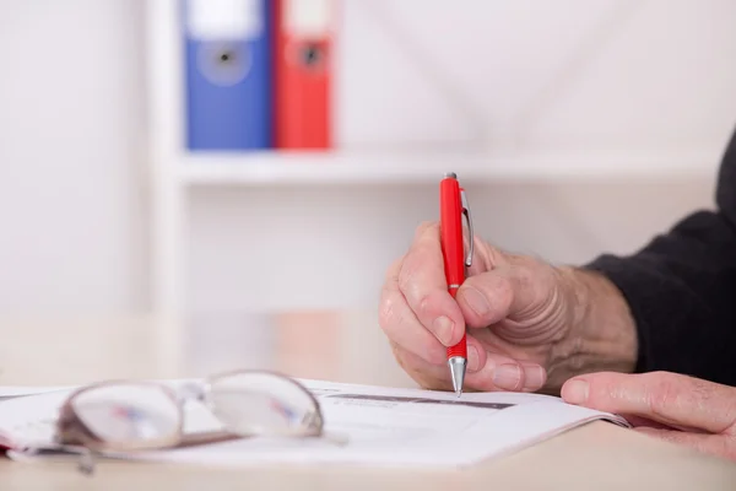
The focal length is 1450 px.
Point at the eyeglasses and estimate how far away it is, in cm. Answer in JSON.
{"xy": [167, 420], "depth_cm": 70.0}
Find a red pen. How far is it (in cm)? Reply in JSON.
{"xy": [454, 260], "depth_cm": 90.3}
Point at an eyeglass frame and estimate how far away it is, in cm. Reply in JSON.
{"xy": [88, 449], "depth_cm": 69.2}
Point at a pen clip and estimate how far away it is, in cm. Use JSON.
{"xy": [469, 226], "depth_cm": 92.2}
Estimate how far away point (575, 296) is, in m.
0.998
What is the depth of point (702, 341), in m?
1.068
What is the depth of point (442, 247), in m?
0.921
